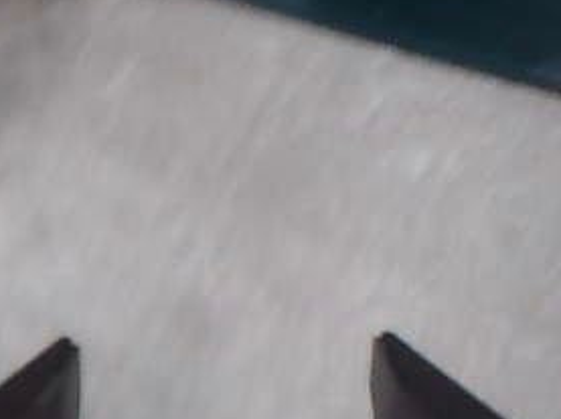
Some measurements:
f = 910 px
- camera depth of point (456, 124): 32.6 centimeters
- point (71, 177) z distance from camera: 36.6 centimeters
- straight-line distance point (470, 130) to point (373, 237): 5.1 centimeters
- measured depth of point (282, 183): 33.7 centimeters
